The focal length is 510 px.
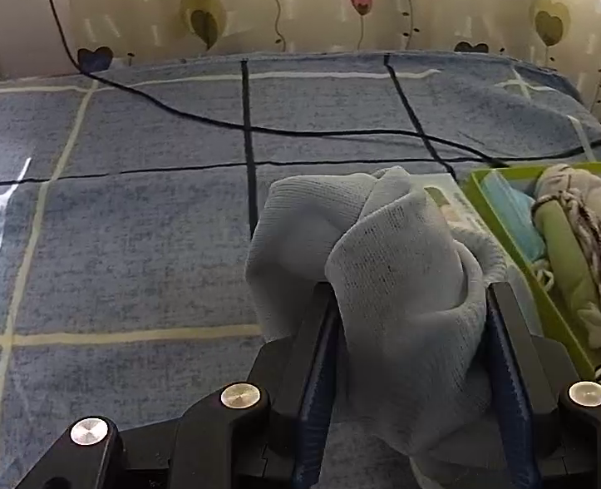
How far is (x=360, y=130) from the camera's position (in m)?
0.474

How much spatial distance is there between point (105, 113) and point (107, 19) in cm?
14.2

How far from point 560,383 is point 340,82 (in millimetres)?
488

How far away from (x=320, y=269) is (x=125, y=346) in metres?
0.205

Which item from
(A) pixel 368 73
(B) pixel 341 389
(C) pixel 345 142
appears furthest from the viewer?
(A) pixel 368 73

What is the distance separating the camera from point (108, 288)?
0.320 m

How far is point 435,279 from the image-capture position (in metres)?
0.103

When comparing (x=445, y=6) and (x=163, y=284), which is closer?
(x=163, y=284)

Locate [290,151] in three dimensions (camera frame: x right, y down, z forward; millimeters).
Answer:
(-9, -80, 439)

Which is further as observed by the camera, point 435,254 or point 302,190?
point 302,190

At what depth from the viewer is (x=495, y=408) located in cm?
9.7

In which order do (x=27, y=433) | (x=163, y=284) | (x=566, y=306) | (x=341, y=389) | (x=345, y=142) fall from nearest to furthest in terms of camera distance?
1. (x=341, y=389)
2. (x=27, y=433)
3. (x=566, y=306)
4. (x=163, y=284)
5. (x=345, y=142)

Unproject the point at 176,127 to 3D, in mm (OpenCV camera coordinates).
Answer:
(-118, -105, 461)

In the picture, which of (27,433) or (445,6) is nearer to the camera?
(27,433)

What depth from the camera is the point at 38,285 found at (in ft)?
1.035

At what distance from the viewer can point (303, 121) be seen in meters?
0.480

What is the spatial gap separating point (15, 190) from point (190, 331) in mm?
208

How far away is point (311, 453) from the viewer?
0.270 feet

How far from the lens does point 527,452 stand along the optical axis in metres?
0.071

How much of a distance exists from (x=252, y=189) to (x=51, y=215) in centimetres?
16.0

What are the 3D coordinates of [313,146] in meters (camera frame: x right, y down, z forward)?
(0.011, -0.086, 0.447)

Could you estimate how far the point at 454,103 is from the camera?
20.02 inches

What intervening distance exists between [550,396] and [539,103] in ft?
1.575
